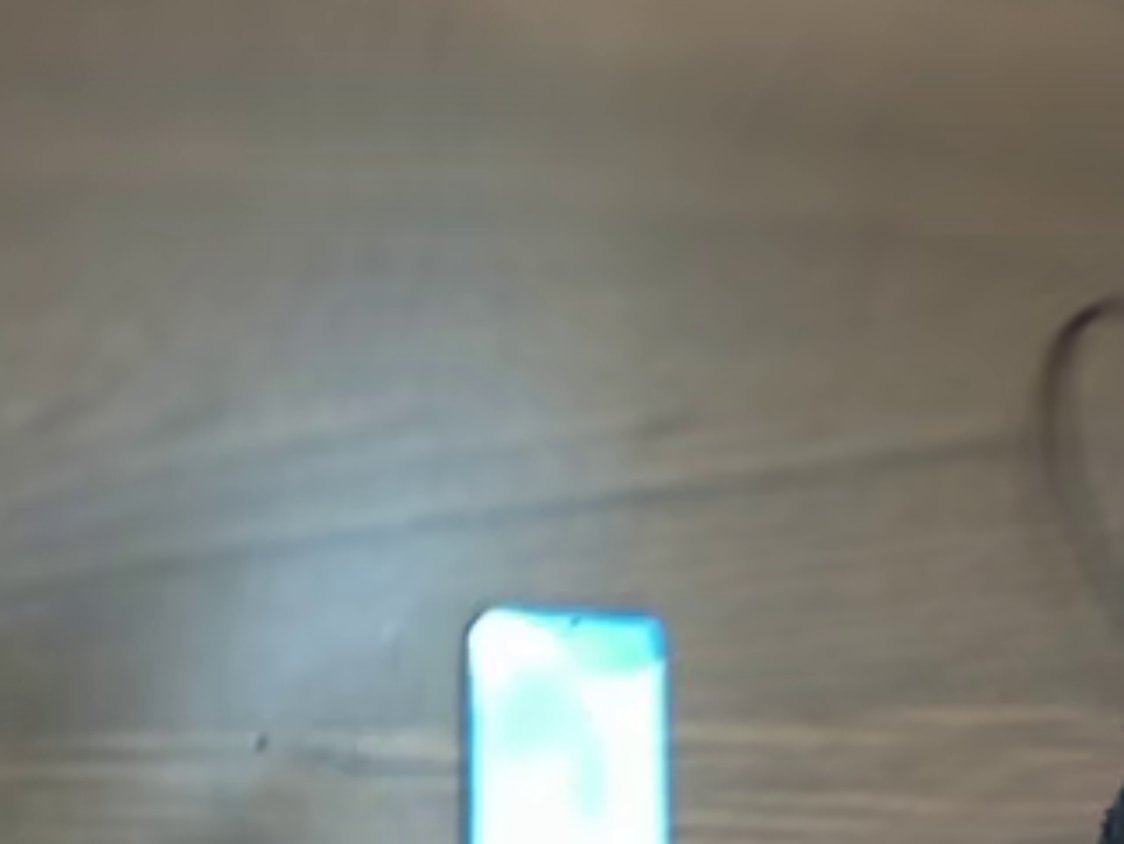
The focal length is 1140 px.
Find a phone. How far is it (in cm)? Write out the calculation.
Location: (565, 758)
Edge pixels: (467, 836), (667, 836)
Size in the image = 667 − 467 = 200 px
Real size ≈ 7.8 cm
Distance = focal length × real size ÷ size in the image = 1140 × 7.8 ÷ 200 = 44.5 cm
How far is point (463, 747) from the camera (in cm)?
42.9
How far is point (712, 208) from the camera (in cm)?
52.4
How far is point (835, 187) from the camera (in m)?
0.545
